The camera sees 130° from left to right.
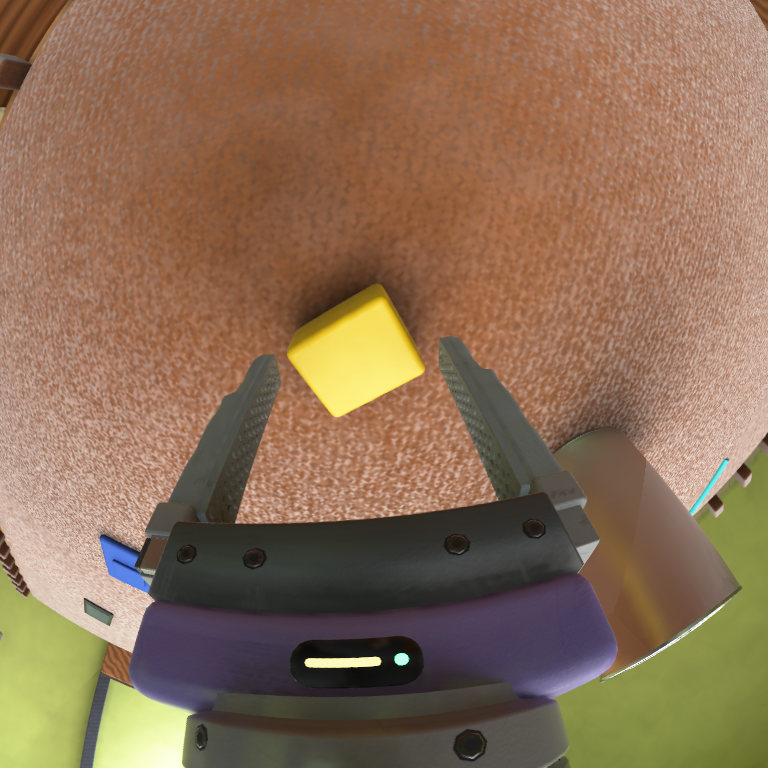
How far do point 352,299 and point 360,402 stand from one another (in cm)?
5.7

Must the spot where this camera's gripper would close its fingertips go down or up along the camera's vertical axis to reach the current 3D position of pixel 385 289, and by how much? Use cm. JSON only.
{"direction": "up", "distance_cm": 4.3}

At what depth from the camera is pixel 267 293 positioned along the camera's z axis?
7.35 inches

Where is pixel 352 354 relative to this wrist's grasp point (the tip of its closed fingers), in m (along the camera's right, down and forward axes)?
(-0.003, -0.003, 0.005)

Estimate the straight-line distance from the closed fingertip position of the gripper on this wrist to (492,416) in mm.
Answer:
82

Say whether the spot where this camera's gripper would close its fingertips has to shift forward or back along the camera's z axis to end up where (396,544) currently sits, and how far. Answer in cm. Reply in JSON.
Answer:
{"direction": "back", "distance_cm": 11.1}

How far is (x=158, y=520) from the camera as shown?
68mm

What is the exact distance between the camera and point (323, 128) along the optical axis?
14.3 centimetres

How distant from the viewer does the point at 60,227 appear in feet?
0.46

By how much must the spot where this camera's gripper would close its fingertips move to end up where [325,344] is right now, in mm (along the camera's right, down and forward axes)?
(-17, -8, 1)

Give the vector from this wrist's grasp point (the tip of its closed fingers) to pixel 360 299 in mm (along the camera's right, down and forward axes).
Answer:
(1, -32, 6)

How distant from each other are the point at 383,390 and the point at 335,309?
0.05 m

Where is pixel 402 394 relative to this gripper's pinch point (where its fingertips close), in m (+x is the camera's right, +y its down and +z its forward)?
(0.025, 0.019, 0.060)

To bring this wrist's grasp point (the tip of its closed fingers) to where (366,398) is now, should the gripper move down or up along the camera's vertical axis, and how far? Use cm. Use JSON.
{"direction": "down", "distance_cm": 2.0}

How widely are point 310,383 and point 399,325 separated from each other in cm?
5.7

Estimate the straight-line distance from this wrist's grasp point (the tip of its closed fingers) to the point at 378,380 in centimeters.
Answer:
2.0

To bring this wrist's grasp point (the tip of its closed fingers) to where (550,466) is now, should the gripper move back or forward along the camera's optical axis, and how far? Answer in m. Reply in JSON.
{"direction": "back", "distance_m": 0.086}

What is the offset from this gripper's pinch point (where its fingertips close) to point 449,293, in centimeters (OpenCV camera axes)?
(5.2, -4.2, 2.8)

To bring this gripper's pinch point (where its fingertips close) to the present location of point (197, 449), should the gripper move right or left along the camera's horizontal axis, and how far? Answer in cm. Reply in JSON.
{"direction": "left", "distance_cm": 4.8}

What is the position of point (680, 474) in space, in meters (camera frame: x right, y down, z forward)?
(0.407, 0.124, 0.328)
